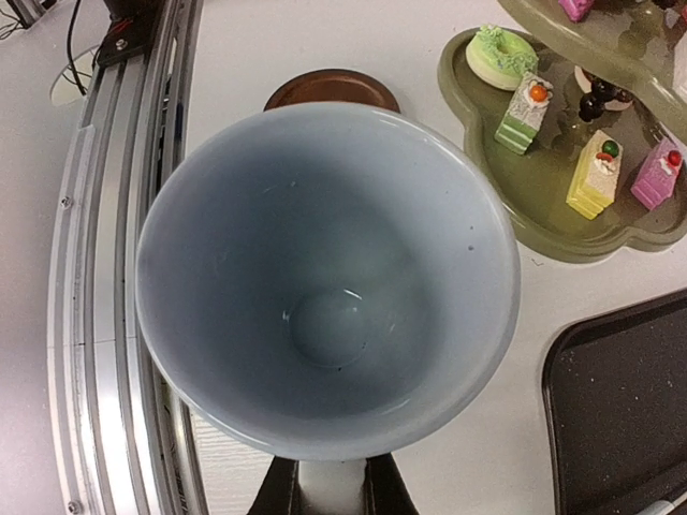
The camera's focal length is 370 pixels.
camera to point column 230, row 216 distance pls
Reply in plain English. The depth of point column 230, row 216 is 0.100 meters.
Point column 294, row 123 is less than 0.04 meters from camera, true? Write 1 for yes and 0 for no. 0
Compute the norm of the vector from point column 149, row 443 to point column 75, row 59. Reply in plain English. From point column 149, row 443 to point column 75, row 59 it is 0.437 meters.
Find the distance between point column 304, row 30 and the camera. Reply in plain English. Point column 304, row 30 has a depth from the camera of 0.328 meters.
Find the distance between point column 415, row 201 and the camera. Reply in plain English. Point column 415, row 201 has a depth from the camera of 0.101 meters.
Range to point column 219, row 192? Reply in plain English. Looking through the camera, point column 219, row 192 is about 0.093 meters away.
